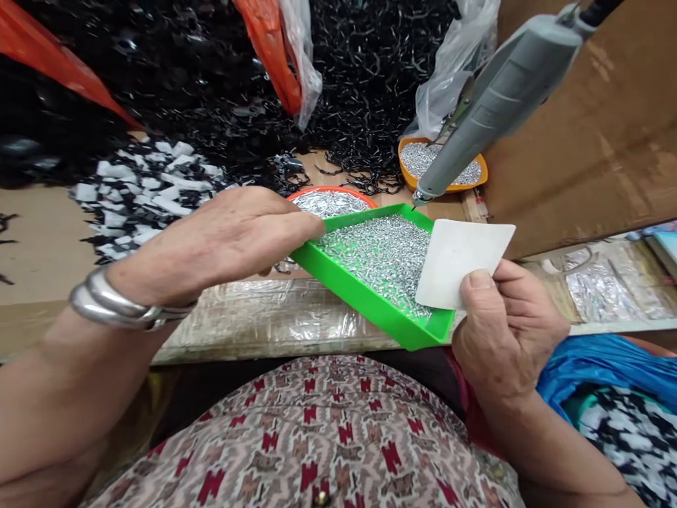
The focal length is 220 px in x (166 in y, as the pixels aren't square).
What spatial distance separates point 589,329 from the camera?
11.67 inches

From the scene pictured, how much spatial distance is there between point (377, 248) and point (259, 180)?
9.89 inches

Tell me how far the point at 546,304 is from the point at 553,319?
1.2cm

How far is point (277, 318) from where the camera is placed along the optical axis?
0.981ft

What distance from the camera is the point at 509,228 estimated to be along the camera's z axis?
0.439 ft

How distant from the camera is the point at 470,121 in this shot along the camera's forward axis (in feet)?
0.478

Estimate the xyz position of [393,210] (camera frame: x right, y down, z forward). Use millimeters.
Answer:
(85, -89, 329)

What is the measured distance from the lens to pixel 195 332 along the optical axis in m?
0.294

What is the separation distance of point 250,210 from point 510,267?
17.3 centimetres

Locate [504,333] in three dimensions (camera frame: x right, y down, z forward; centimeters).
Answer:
(10.3, 6.6, 12.6)

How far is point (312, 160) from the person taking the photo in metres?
0.411

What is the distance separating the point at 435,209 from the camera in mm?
375

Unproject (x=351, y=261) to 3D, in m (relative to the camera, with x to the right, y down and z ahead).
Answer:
(0.013, 0.009, 0.201)

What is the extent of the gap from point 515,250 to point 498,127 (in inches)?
9.38

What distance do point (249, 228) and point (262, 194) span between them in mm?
35

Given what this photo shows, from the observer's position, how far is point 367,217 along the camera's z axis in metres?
0.281

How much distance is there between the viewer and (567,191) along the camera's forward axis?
22.0cm

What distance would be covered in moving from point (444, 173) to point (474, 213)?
0.678 ft
